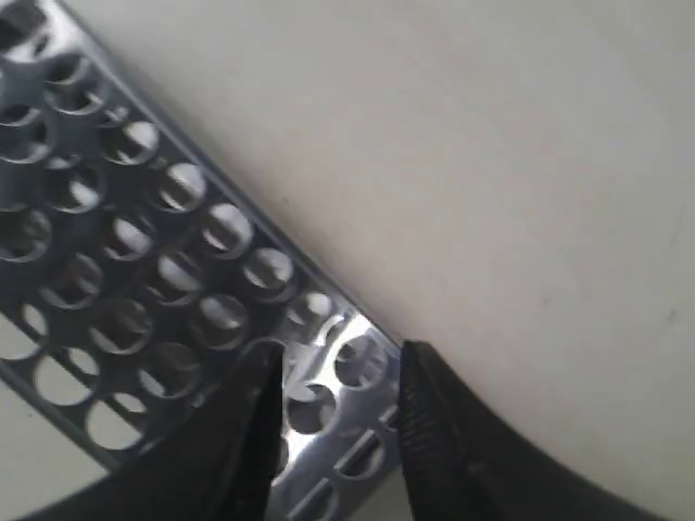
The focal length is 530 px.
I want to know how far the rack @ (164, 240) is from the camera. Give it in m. The camera is 0.206m from the rack @ (164, 240).
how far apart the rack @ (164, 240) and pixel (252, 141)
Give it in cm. About 10.1cm.
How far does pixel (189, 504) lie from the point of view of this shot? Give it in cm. 6.1cm from the camera.
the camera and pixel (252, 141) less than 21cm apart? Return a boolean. False
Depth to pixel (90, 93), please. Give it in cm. The depth is 19.9cm.
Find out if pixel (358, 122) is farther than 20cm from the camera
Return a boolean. True
